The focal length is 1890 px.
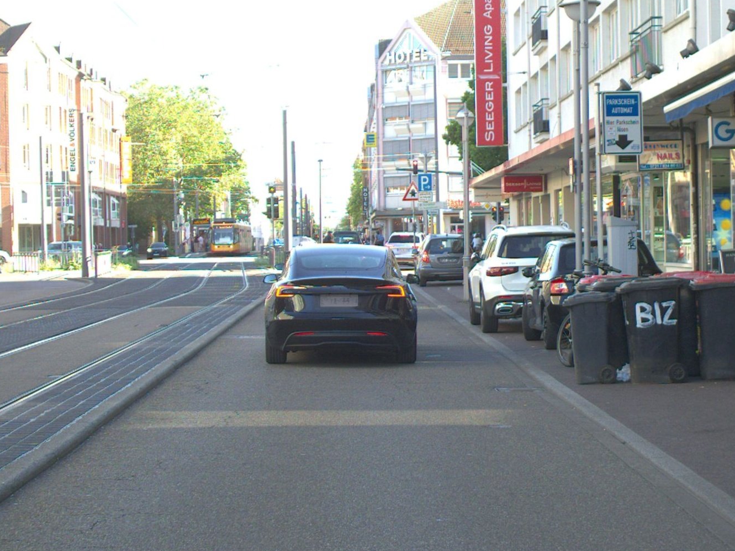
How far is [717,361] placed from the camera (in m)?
19.5

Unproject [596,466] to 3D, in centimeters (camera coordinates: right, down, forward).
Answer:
(152, 126, 1259)

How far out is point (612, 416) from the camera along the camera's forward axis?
15.9 m

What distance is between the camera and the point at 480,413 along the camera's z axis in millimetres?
16354

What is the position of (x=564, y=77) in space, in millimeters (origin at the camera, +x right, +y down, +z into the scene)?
(6329, -6344, 60738)

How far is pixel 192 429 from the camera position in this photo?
14.9 metres

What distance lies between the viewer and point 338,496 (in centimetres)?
1112

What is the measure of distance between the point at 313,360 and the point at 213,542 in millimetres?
12574

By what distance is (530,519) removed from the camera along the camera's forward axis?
10.3 m

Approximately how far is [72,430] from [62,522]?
4.14m

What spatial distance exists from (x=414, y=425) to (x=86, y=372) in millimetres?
5610

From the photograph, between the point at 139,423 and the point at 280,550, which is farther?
the point at 139,423

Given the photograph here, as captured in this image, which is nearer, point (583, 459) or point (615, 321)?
point (583, 459)

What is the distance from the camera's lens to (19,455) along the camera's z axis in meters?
12.5

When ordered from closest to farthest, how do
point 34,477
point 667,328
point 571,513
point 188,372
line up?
point 571,513, point 34,477, point 667,328, point 188,372

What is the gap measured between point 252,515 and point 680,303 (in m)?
9.31

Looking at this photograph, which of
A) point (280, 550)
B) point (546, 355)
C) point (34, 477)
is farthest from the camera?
point (546, 355)

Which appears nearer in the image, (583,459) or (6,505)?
(6,505)

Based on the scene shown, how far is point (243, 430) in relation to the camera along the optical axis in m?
14.9

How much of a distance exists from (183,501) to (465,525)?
74.3 inches

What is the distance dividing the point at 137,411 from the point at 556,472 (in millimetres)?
5430

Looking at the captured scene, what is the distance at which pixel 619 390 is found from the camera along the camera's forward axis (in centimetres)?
1814

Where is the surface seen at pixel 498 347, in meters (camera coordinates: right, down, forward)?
(1.79, 0.98, 25.77)
